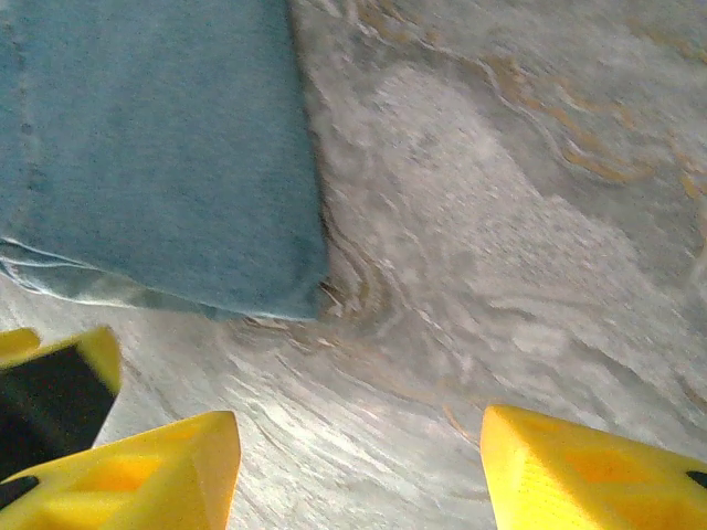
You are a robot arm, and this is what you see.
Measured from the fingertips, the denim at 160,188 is 21 cm away.
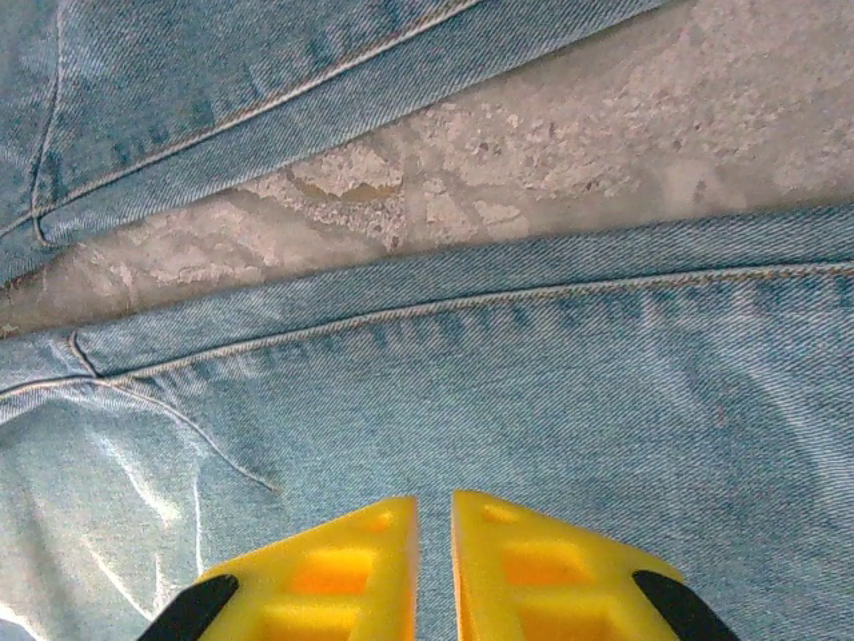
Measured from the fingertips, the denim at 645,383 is 8 cm away.
